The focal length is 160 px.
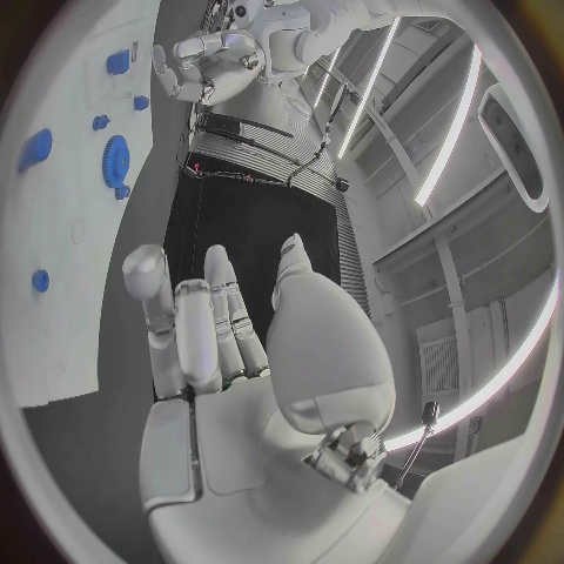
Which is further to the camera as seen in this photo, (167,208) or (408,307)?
(408,307)

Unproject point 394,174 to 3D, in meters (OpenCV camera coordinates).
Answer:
(2.110, -1.542, 2.130)

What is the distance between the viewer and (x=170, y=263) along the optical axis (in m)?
0.754

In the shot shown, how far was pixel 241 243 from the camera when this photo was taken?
952 millimetres

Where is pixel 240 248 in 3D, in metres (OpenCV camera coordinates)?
(-0.221, -0.162, 0.944)

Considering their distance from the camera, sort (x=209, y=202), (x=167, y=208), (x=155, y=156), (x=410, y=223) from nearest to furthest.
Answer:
(x=155, y=156)
(x=167, y=208)
(x=209, y=202)
(x=410, y=223)

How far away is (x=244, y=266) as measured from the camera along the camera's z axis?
0.939m

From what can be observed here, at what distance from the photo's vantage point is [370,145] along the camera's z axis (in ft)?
7.881

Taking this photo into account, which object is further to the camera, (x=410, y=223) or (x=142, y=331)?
(x=410, y=223)

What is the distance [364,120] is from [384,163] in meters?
0.933

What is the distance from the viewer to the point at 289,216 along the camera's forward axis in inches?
45.91

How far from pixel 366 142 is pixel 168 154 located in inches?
143.18

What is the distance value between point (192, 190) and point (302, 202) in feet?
2.816

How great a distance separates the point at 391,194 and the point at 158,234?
3.240 m

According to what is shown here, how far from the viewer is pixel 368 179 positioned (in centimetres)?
253.1

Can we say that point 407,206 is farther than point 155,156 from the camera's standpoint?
Yes

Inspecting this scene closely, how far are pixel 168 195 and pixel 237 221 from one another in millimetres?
519

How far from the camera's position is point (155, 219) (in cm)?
37.6

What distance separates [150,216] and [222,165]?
0.772 metres

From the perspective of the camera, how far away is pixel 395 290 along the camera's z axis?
2.071 metres

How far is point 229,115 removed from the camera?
1.566ft

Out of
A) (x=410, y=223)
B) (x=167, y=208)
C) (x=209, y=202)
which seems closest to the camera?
(x=167, y=208)

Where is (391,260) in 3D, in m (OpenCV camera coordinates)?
(1.631, -0.243, 1.886)
